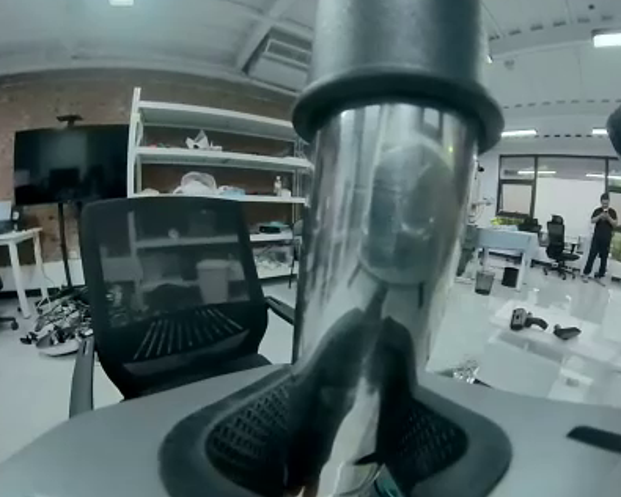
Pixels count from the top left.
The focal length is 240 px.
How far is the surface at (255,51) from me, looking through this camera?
Around 8.2 ft.
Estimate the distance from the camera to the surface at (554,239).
12.8 ft.
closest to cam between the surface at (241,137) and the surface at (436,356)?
Closer: the surface at (436,356)
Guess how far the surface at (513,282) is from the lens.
Looks like 10.1 ft.
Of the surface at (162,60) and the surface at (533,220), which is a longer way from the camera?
The surface at (533,220), I'd say.
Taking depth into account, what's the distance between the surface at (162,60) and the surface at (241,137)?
Somewhere around 4.7 ft.
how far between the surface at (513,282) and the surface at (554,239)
Just about 8.3 ft.
